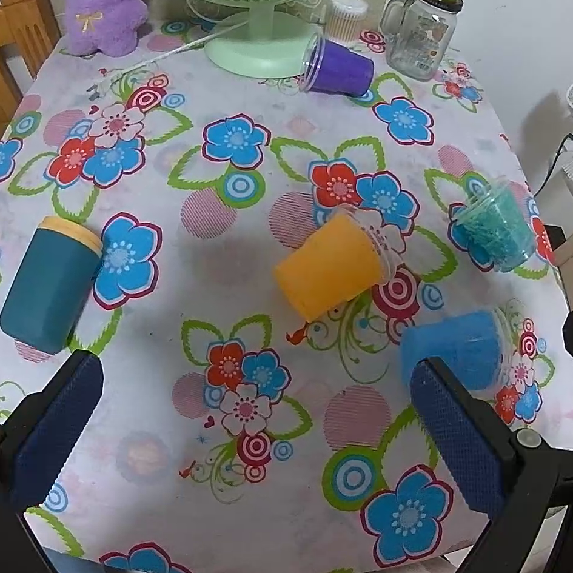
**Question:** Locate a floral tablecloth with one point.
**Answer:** (190,164)

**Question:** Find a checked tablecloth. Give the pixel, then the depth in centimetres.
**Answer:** I can't spot any checked tablecloth.

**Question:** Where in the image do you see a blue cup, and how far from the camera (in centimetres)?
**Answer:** (456,348), 25 cm

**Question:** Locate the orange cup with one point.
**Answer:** (325,273)

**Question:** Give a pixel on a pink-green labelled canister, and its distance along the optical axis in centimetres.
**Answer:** I don't see the pink-green labelled canister anywhere in the frame.

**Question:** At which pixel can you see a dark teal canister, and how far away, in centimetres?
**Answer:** (48,288), 27 cm

